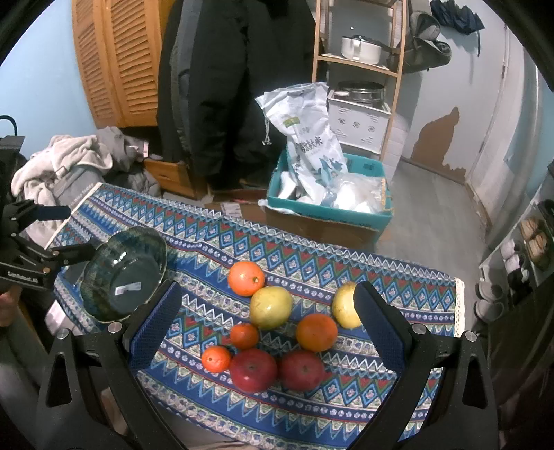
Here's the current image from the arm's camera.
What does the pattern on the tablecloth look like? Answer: It has rows of small geometric designs in blue, white and red.
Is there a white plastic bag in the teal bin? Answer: Yes, there is.
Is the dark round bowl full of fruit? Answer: No, there is no fruit in the bowl.
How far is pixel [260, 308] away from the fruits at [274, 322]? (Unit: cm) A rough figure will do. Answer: I'd say 3 cm.
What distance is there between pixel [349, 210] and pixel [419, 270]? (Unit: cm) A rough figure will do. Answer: The distance is about 24 cm.
